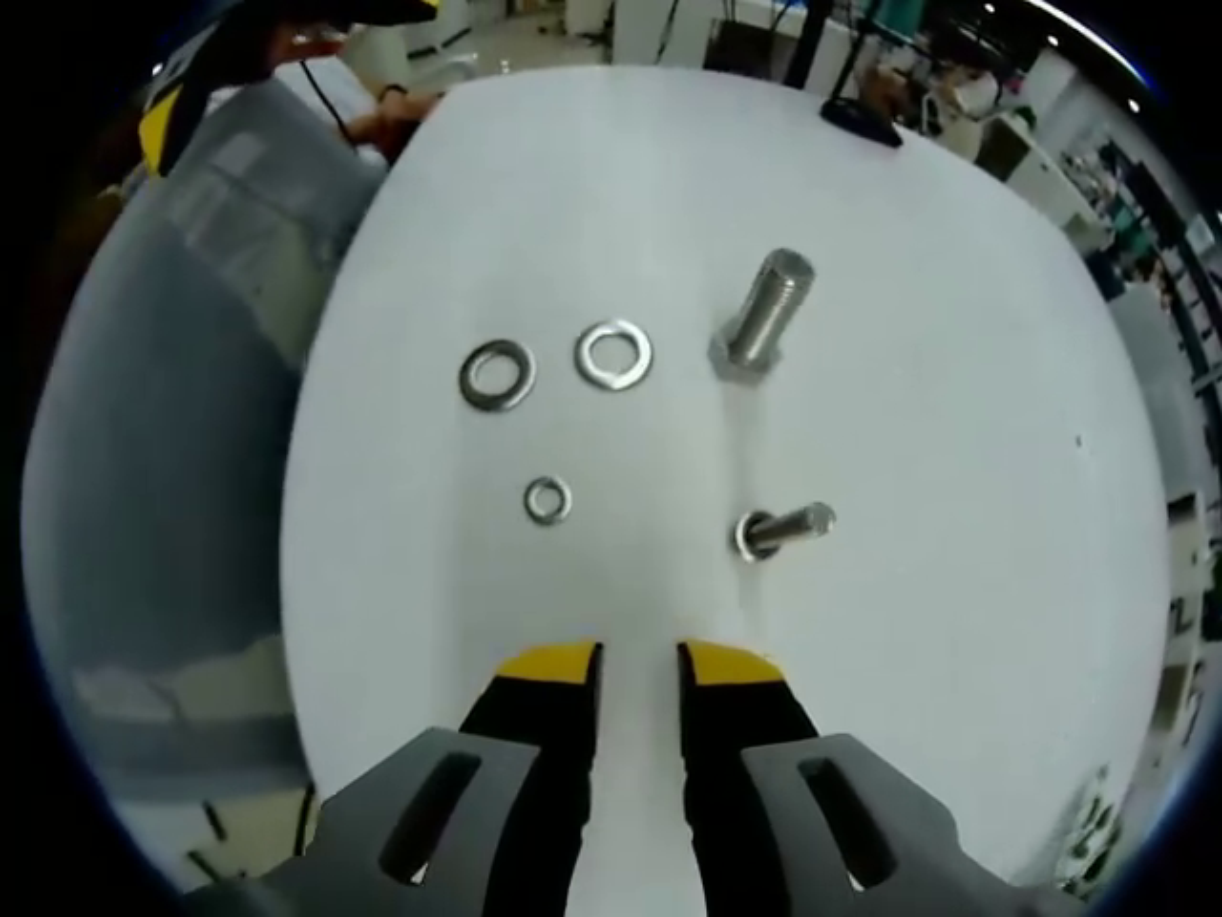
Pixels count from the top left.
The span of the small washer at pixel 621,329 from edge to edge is 3.4 cm.
